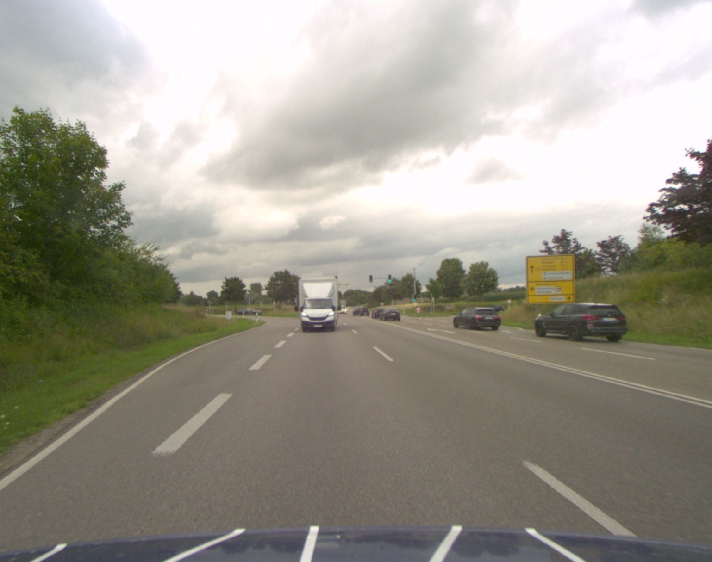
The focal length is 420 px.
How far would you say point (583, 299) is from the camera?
3691 centimetres

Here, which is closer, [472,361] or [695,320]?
[472,361]

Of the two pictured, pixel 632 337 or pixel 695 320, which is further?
pixel 695 320

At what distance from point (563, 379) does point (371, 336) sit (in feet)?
42.3

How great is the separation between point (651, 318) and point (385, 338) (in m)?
15.0

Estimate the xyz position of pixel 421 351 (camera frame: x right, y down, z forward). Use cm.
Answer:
(228, 257, 1528)

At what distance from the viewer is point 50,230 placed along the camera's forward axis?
58.4 ft

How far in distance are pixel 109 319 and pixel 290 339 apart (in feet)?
31.1

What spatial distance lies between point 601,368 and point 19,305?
1896 centimetres

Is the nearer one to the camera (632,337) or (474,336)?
(632,337)

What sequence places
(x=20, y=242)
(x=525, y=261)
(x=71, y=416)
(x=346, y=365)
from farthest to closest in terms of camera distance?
(x=525, y=261), (x=20, y=242), (x=346, y=365), (x=71, y=416)

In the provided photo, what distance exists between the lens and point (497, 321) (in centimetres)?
2636

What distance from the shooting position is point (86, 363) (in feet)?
43.7

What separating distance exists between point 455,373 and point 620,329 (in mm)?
10474

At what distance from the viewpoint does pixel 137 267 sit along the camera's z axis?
30.1 meters

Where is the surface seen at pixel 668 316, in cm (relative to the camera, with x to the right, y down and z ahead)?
(1596, 193, 2345)

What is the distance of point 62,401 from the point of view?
7.43 m

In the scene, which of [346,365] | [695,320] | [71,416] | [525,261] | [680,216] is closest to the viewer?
[71,416]

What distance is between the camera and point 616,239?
61.3 m

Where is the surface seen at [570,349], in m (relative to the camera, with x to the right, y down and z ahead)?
(7.83, 2.61, 16.36)

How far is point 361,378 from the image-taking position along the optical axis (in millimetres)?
9645

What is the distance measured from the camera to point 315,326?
25.2 meters

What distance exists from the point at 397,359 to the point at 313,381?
435 centimetres
